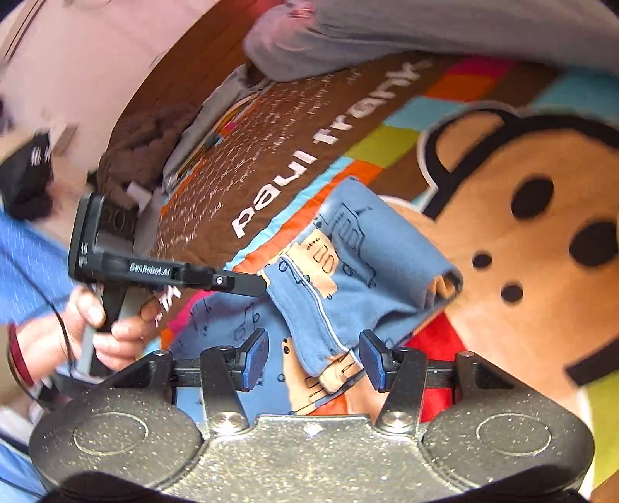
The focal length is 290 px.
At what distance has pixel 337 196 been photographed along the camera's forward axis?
263 millimetres

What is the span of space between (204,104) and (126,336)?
4.831 feet

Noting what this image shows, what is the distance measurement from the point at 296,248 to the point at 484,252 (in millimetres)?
173

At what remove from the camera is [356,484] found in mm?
39

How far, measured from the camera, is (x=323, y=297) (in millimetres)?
231

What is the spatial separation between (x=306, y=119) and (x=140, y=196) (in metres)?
1.033

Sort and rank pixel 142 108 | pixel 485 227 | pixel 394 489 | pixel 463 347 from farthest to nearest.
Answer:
pixel 142 108 > pixel 485 227 > pixel 463 347 > pixel 394 489

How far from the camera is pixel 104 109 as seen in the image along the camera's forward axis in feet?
4.060

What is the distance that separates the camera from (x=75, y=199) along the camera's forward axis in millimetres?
1232

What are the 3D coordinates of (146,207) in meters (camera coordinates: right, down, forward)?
(-0.865, -0.309, 1.298)

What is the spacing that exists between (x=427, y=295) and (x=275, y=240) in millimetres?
230

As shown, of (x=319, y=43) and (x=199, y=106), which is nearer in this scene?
(x=319, y=43)

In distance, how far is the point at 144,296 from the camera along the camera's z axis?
0.803ft

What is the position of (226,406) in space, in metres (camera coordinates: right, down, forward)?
(-0.021, 0.033, 0.061)

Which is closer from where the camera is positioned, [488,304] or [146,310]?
[488,304]

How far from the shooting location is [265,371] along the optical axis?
25.1 centimetres

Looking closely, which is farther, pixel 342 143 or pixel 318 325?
pixel 342 143

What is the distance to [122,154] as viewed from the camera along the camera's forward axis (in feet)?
3.684

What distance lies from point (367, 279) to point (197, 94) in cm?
164.0

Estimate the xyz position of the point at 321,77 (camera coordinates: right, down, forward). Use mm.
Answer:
(18, -455, 589)

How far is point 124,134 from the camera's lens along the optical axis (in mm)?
1229

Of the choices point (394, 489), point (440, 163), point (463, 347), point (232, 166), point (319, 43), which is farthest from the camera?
point (232, 166)

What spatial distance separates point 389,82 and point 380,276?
0.339 m
